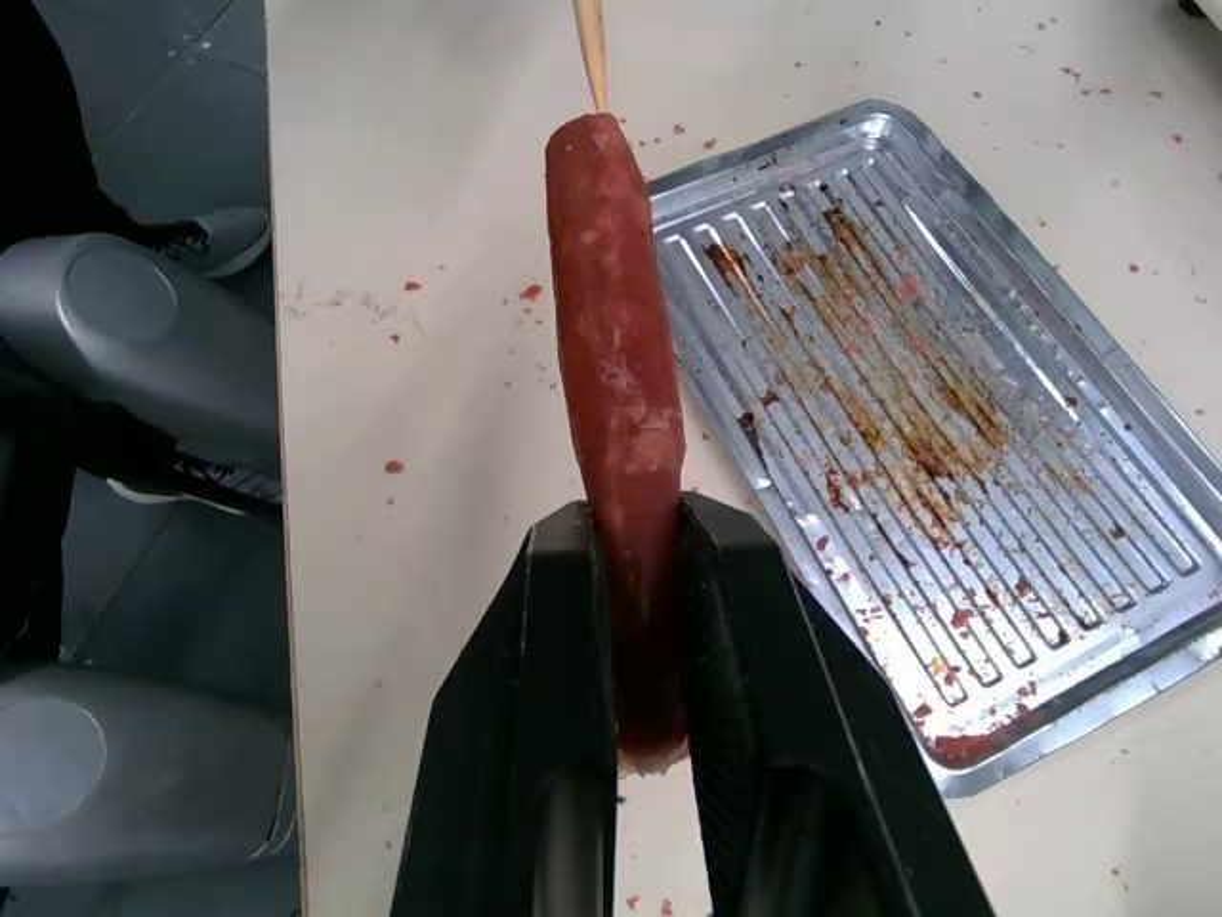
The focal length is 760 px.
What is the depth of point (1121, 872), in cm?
20.4
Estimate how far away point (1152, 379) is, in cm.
26.0
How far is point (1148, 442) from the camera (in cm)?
24.4
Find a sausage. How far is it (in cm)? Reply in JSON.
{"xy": [611, 363], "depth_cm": 9.3}
